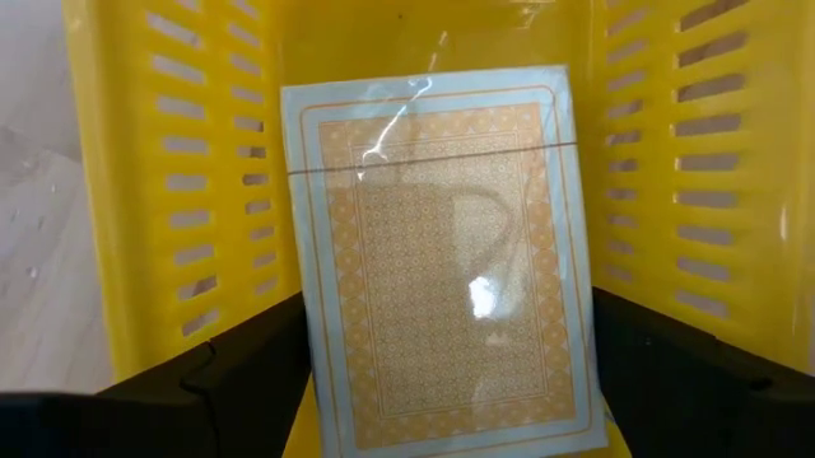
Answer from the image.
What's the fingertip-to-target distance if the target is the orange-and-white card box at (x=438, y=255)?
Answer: 2.5 centimeters
